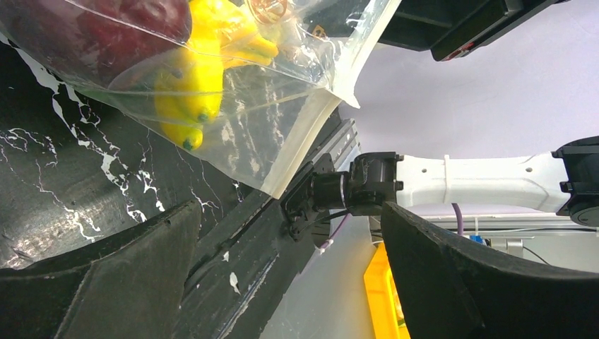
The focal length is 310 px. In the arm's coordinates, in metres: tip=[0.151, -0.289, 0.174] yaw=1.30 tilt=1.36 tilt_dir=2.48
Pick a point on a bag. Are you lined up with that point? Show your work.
Bag: at (277, 80)
Spot straight below the gripper: (102, 221)
Gap right in the picture ~ -0.026 m, after correcting for the viewing angle (in raw pixels, the point is right of the landing spot)
Gap up in the picture ~ 0.053 m
Picture right, in the arm's axes = (cos(yaw), sin(yaw)) = (cos(1.30), sin(1.30)) = (0.267, 0.964)
Picture up, in the arm's axes = (-sin(yaw), cos(yaw)) = (-0.964, 0.267)
Move = gap right * picture right + gap up * picture up = -0.026 * (0.267, 0.964) + 0.053 * (-0.964, 0.267) = (-0.058, -0.011) m
New position = tip + move = (0.151, -0.289) + (-0.058, -0.011) = (0.093, -0.300) m
Distance to move = sqrt((-0.058)**2 + (-0.011)**2) = 0.059 m
Lined up (within 0.02 m)? 0.059 >= 0.02, so no
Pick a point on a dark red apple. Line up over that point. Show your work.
Dark red apple: at (88, 37)
Spot straight below the gripper: (102, 221)
Gap right in the picture ~ -0.079 m
Gap up in the picture ~ 0.063 m
Picture right, in the arm's axes = (cos(yaw), sin(yaw)) = (cos(1.30), sin(1.30)) = (0.267, 0.964)
Picture up, in the arm's axes = (-sin(yaw), cos(yaw)) = (-0.964, 0.267)
Move = gap right * picture right + gap up * picture up = -0.079 * (0.267, 0.964) + 0.063 * (-0.964, 0.267) = (-0.082, -0.059) m
New position = tip + move = (0.151, -0.289) + (-0.082, -0.059) = (0.069, -0.348) m
Distance to move = sqrt((-0.082)**2 + (-0.059)**2) = 0.101 m
Lined up already (within 0.02 m)? 0.101 >= 0.02, so no
